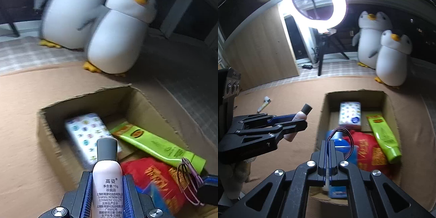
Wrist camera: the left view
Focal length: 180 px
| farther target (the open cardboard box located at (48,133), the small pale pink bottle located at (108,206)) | open cardboard box |
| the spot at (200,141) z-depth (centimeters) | 43.1 |
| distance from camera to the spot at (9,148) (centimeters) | 24.8 |
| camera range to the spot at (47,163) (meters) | 0.257 |
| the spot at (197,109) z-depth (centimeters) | 54.0 |
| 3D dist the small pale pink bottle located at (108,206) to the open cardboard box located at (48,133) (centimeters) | 14.2 |
